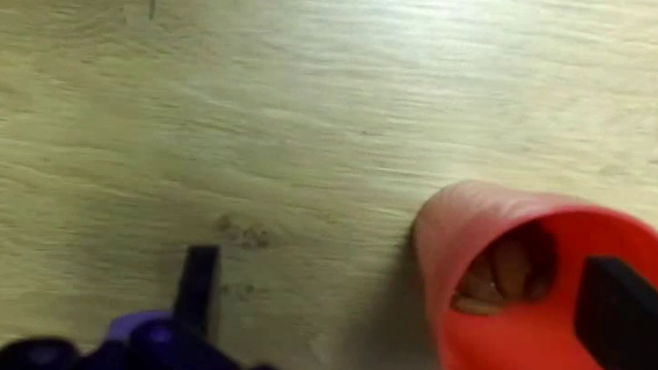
Question: I want to know how far the point at 546,56 is from the camera.
Answer: 11.6in.

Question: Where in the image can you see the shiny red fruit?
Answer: Not found.

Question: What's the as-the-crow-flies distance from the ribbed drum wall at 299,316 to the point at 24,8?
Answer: Not visible.

Question: Give a pixel on the cup, and its distance along the optical axis in inches.
Answer: 542,358, 9.5in

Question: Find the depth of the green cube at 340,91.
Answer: No green cube in this image.

